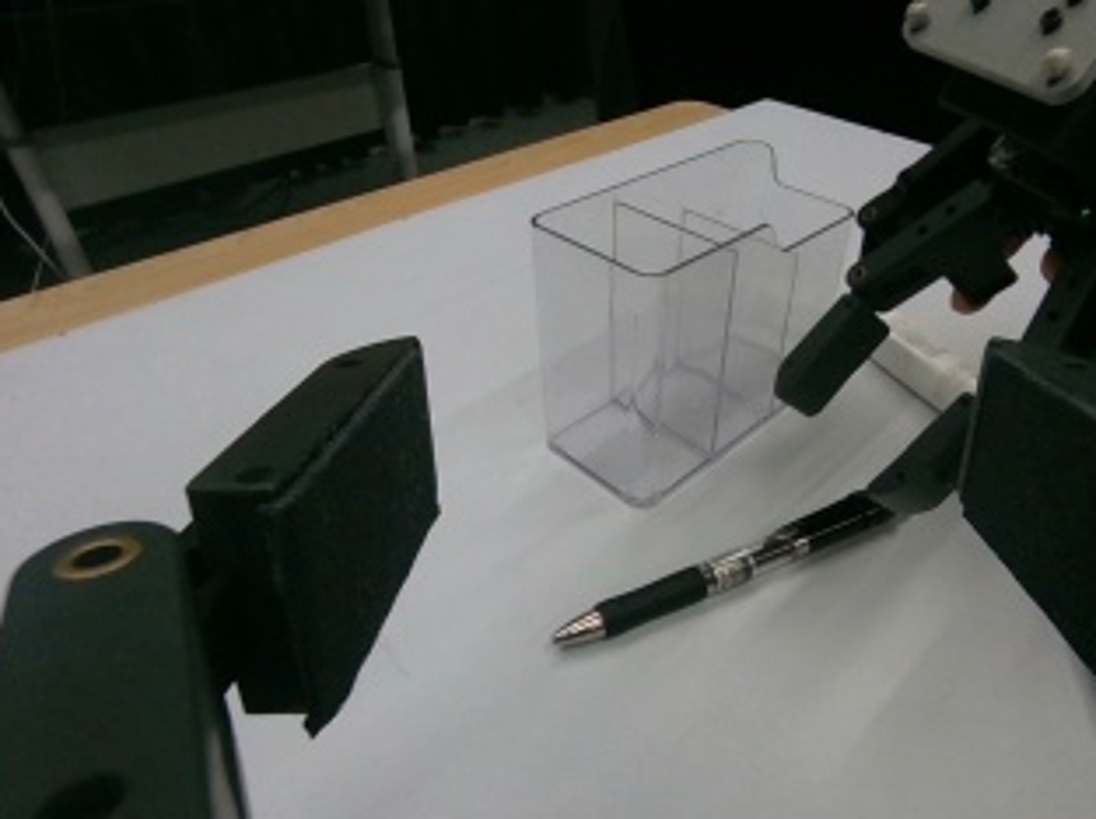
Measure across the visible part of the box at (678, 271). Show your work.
Real span ≈ 11.4 cm
Opposite edges: (643, 175), (739, 438)
Apparent span = √((739 − 643)² + (438 − 175)²) = 280 px
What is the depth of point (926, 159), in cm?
24.1
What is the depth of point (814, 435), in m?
0.34
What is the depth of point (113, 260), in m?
1.78
